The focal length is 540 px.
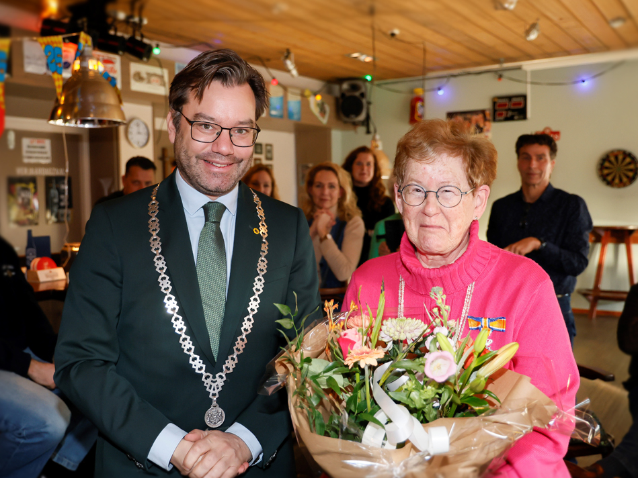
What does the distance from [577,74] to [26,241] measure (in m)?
2.24

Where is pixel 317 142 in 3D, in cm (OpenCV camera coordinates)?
(-1, -106, 591)

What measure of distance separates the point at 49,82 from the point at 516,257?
43.2 inches

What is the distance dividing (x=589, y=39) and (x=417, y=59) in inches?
17.1

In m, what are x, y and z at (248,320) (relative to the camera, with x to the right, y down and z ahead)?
(-0.15, 0.17, 1.13)

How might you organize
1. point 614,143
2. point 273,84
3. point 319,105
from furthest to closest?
point 319,105
point 273,84
point 614,143

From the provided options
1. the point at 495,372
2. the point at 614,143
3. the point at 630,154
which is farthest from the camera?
the point at 614,143

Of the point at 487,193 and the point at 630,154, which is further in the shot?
the point at 630,154

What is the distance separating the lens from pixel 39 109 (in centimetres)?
125

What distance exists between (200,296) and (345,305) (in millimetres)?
302

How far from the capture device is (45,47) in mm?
1087

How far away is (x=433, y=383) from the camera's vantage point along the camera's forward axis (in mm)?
759

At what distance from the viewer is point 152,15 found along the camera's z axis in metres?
1.15

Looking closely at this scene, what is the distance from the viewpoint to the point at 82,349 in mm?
1041

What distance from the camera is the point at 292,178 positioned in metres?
7.06

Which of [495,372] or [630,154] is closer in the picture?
[495,372]

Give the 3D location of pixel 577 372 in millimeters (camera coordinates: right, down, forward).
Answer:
(498, 259, 1030)

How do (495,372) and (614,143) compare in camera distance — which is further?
(614,143)

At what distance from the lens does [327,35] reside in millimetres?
1312

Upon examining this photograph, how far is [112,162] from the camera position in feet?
7.05

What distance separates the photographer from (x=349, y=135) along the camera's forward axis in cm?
544

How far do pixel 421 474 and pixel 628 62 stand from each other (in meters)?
1.11

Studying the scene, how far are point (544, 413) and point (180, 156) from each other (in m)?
0.83
